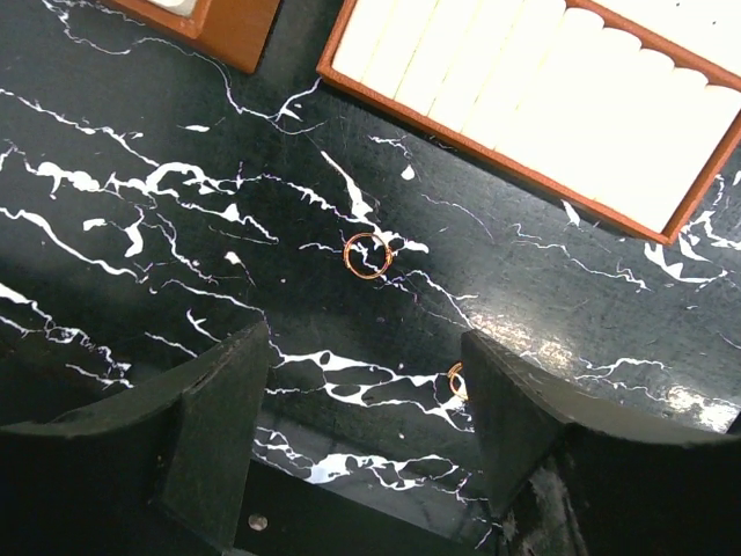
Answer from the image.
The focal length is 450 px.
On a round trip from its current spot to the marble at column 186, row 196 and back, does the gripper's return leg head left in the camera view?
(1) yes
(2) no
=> 2
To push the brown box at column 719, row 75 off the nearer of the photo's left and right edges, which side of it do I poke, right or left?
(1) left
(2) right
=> 1
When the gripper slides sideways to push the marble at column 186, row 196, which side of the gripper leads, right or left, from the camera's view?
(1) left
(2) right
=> 1
